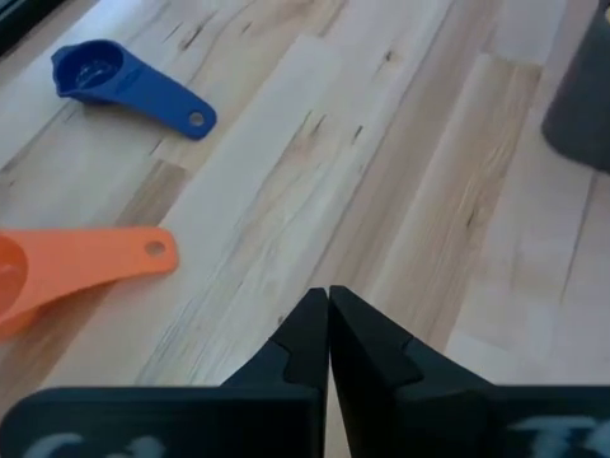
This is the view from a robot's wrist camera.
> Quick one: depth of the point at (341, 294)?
Approximately 100 millimeters.
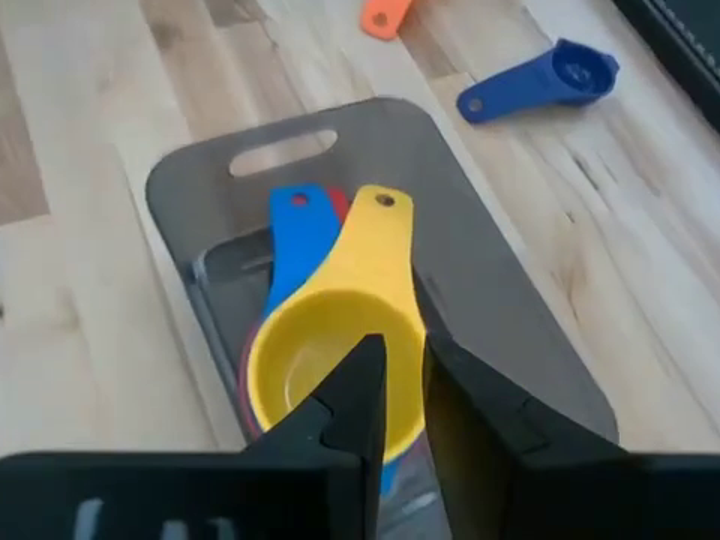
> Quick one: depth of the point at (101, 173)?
Approximately 287 millimeters.
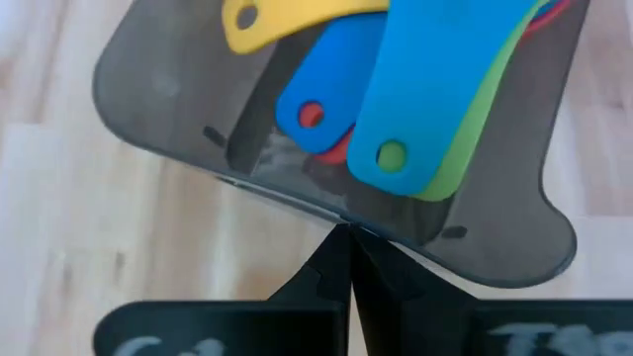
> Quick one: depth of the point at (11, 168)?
Approximately 172 millimeters.
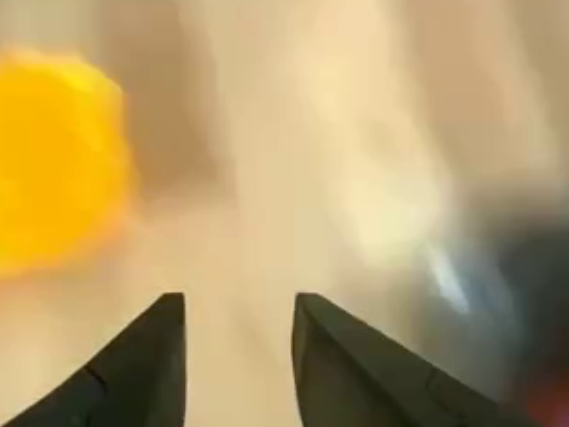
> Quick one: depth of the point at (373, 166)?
Approximately 259 millimeters.
